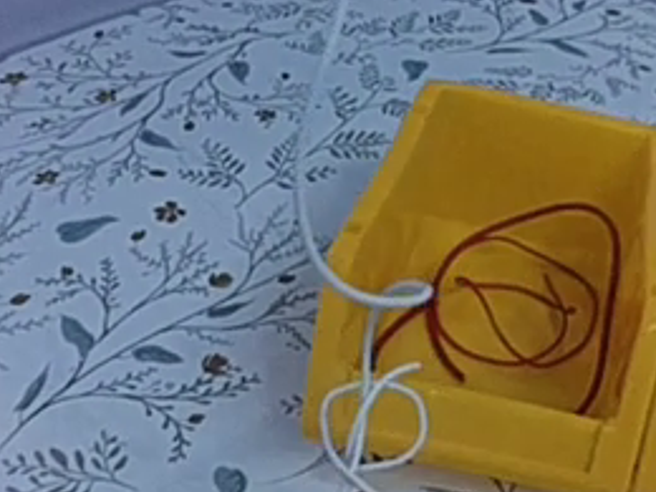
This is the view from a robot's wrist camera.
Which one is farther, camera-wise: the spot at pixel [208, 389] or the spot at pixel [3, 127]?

The spot at pixel [3, 127]

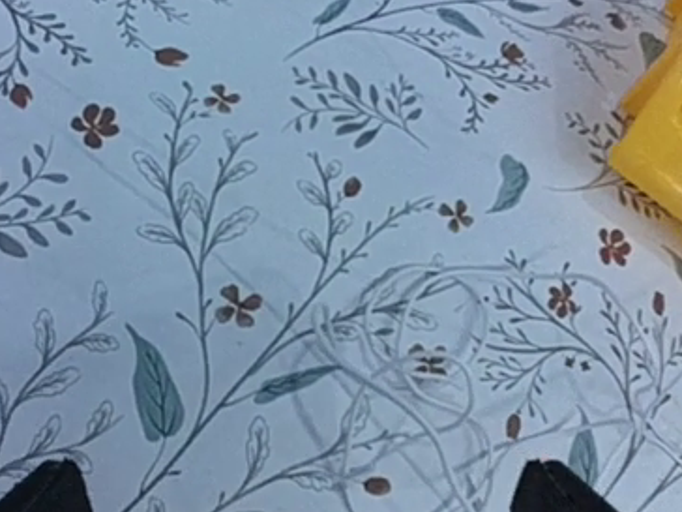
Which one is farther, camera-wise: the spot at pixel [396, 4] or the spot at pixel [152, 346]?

The spot at pixel [396, 4]

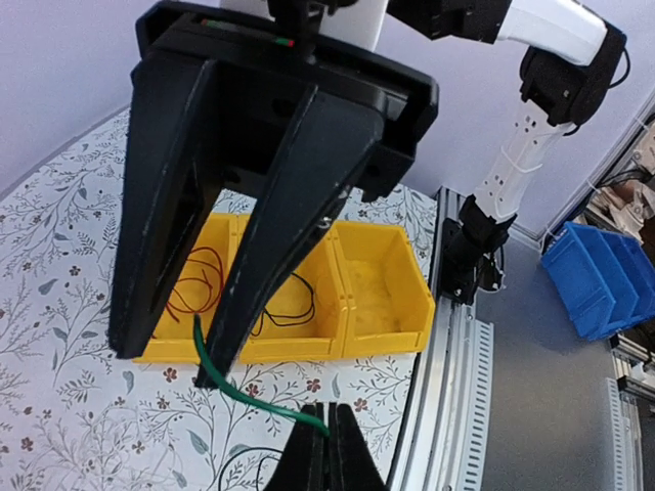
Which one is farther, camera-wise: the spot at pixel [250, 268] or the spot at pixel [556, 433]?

The spot at pixel [556, 433]

